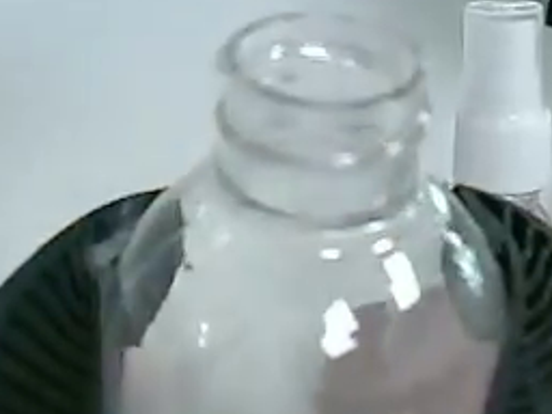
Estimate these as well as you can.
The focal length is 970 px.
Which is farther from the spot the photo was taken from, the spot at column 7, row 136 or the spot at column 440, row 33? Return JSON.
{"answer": "spot at column 440, row 33"}
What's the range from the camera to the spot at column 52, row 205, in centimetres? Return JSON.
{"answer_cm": 40.5}
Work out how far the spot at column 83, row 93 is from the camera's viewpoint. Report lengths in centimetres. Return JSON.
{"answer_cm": 48.1}
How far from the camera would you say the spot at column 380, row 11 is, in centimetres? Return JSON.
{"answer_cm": 60.2}
